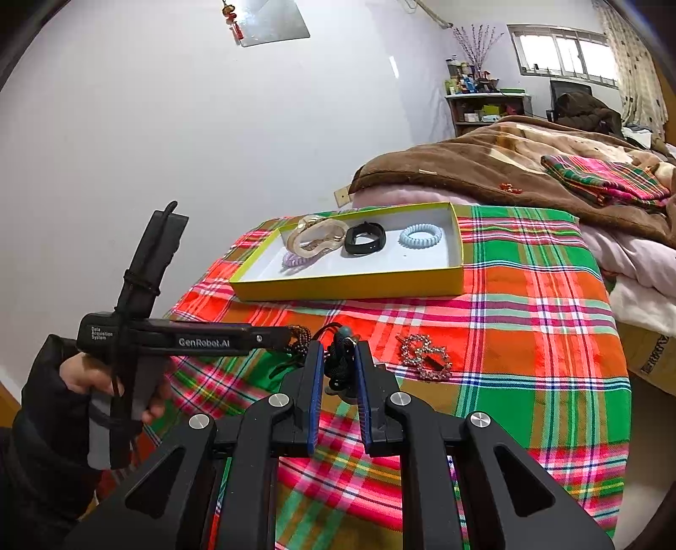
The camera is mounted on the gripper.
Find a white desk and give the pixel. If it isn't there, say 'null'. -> null
How far into the scene is pixel 433,427, counting from the camera? -> Approximately 6 centimetres
Locate a plaid cloth and estimate the distance from the camera (cm). If it isn't there, say 'null'. -> 527,305, 19 centimetres
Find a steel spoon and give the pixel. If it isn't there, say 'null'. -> null
Depth to the yellow-rimmed box lid located at 350,285, please. If it isn't there, say 'null'. -> Approximately 26 centimetres
Estimate the camera's range to pixel 273,439. -> Approximately 6 centimetres
